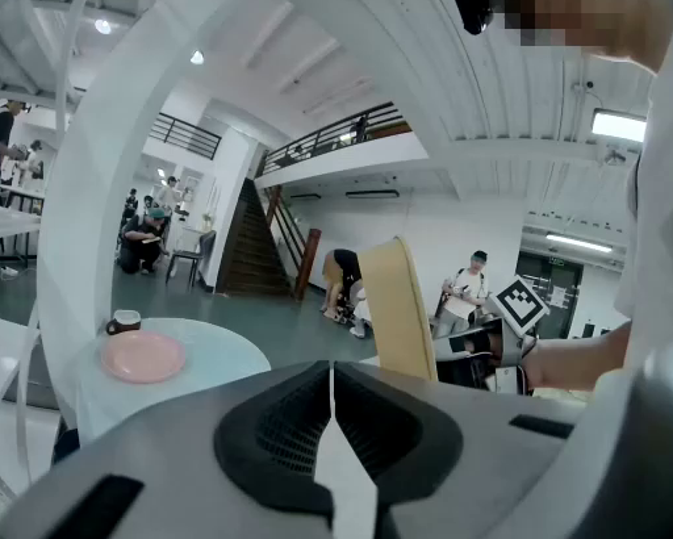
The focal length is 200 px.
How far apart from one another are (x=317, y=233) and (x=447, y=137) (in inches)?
94.26

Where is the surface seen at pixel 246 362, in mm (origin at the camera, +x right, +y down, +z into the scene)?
(-321, 335, 639)

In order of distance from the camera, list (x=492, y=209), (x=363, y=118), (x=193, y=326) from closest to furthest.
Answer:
(x=193, y=326)
(x=492, y=209)
(x=363, y=118)

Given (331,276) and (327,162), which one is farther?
(327,162)

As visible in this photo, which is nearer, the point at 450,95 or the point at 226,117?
the point at 450,95

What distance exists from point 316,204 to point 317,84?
4148 mm

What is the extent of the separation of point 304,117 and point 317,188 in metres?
4.034

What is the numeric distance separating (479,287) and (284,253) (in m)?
3.996

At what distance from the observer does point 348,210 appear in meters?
4.510

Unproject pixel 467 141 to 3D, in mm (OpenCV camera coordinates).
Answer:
(1517, -1469, 1810)

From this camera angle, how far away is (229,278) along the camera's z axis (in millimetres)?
2887

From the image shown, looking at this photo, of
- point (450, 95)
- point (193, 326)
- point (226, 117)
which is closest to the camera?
point (193, 326)

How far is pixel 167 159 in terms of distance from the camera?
13.048ft

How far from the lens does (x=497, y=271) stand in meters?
2.512

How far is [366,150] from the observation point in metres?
2.917

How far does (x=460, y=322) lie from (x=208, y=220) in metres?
3.856

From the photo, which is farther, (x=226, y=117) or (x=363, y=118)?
(x=226, y=117)

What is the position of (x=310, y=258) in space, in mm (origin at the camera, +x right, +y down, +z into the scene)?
(-444, -193, 3404)

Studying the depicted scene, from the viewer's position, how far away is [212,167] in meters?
4.729

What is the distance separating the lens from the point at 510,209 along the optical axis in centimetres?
243.0

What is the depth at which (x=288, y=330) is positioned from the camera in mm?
2098

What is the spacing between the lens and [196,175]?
185.57 inches

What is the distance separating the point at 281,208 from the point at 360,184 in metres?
1.992
